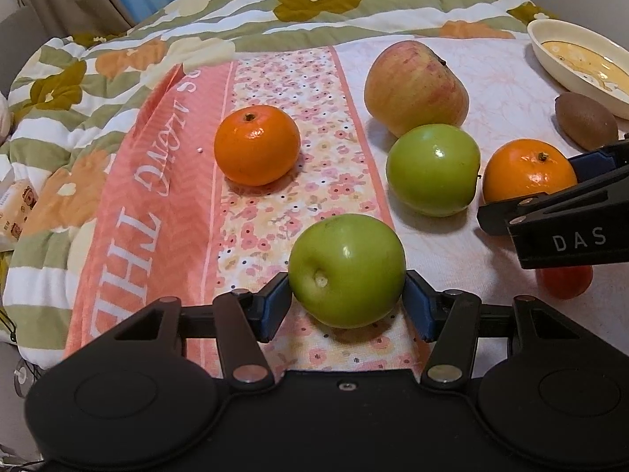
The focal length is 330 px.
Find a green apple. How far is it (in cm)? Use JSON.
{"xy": [347, 263], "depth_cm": 12.8}
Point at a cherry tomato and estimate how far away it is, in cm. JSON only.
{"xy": [565, 283], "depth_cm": 14.7}
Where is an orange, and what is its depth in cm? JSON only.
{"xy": [256, 143], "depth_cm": 19.5}
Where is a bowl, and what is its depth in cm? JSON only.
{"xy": [604, 74], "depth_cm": 30.0}
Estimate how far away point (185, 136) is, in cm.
25.0
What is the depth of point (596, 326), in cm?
14.4
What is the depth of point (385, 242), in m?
0.136
